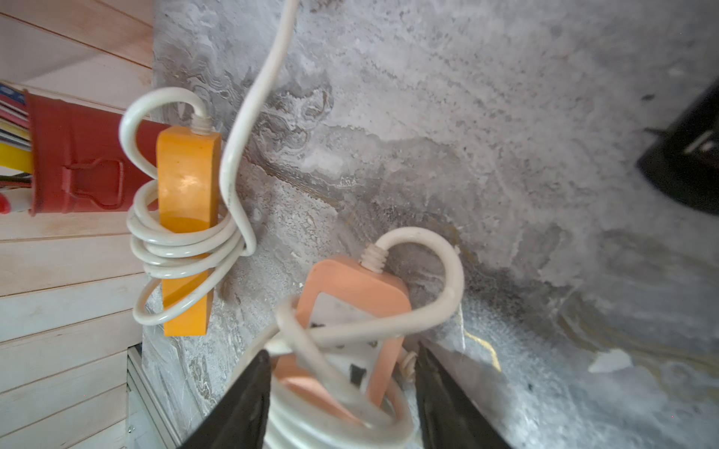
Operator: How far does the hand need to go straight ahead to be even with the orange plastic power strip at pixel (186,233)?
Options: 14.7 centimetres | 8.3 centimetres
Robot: 8.3 centimetres
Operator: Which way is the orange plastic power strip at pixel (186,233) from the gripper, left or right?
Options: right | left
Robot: left
